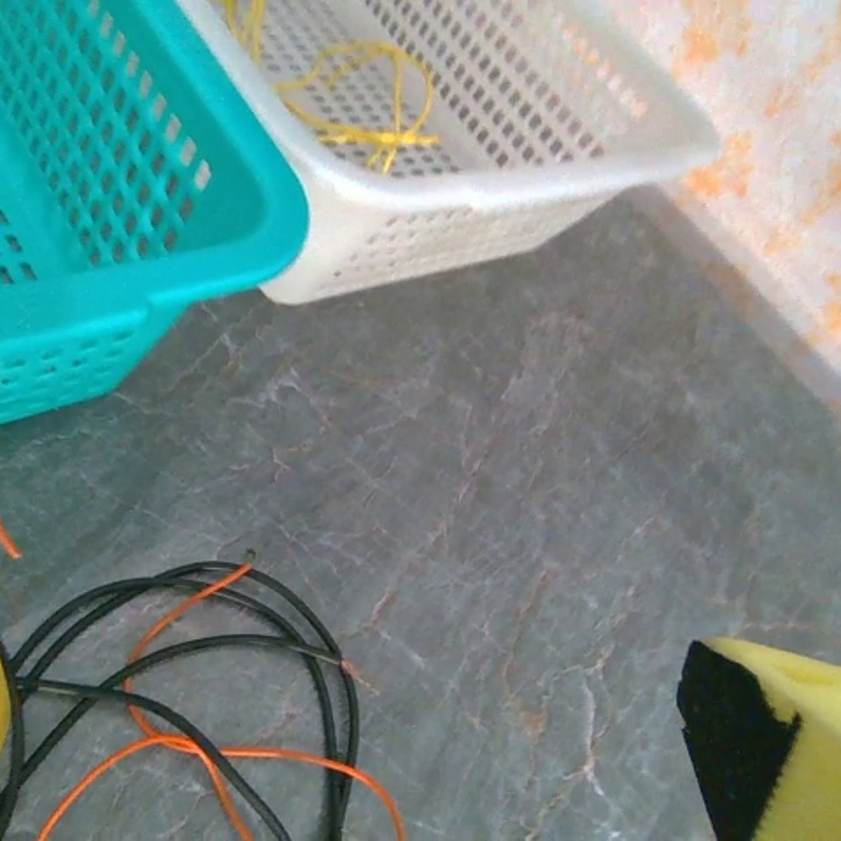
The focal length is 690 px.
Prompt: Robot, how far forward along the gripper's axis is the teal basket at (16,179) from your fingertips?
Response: Around 23.6 cm forward.

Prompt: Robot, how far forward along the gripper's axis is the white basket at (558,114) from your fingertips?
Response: Around 36.3 cm forward.

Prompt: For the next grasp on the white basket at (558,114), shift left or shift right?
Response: Should be right.

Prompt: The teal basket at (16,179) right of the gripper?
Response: No

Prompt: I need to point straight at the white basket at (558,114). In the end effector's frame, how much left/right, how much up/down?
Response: Move the gripper 12.4 cm right and 6.0 cm up.

